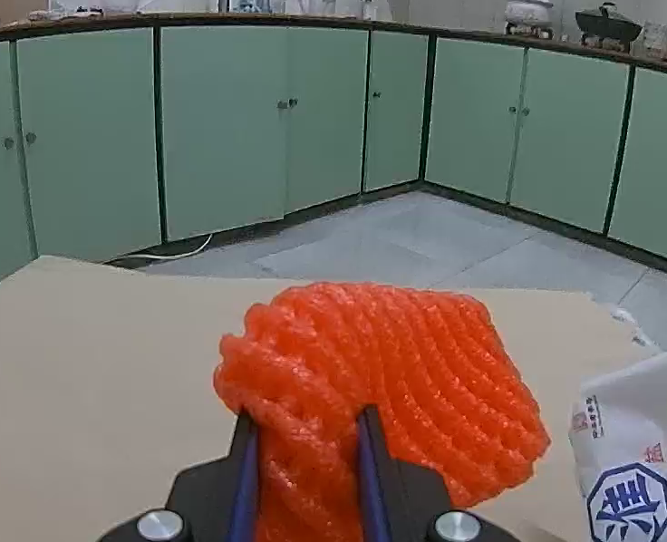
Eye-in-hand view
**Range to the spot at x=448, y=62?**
2.34 m

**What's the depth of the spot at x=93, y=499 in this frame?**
0.24 m

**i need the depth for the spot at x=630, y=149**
1.88 m

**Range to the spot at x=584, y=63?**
1.91 m

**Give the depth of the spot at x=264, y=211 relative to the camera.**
1.97 m

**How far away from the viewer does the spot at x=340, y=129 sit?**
2.12 m

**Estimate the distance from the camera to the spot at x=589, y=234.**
2.10 m

